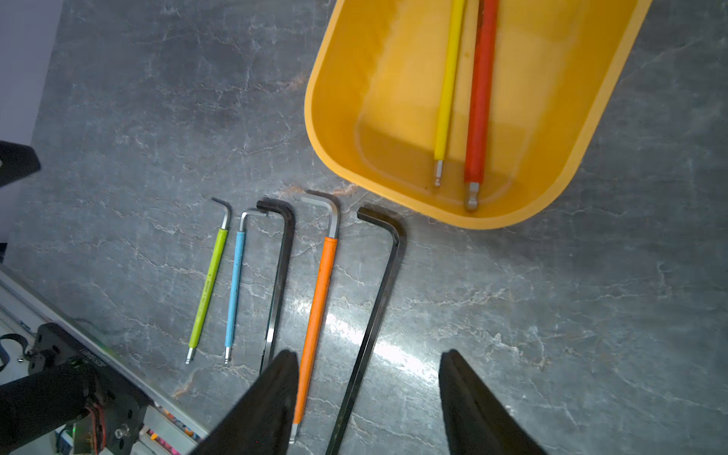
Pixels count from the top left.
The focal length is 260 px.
the point at x=529, y=390 depth (from camera) ... 190 mm.
camera depth of the yellow-sleeved hex key @ x=446, y=99 ... 203 mm.
the orange-sleeved hex key @ x=319, y=307 depth value ... 226 mm.
longer black hex key position in the image ... x=376, y=307
distance between the point at x=647, y=393 and the point at x=82, y=434 ... 555 mm.
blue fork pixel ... Not in this picture.
the red-sleeved hex key @ x=479, y=118 range from camera ... 190 mm.
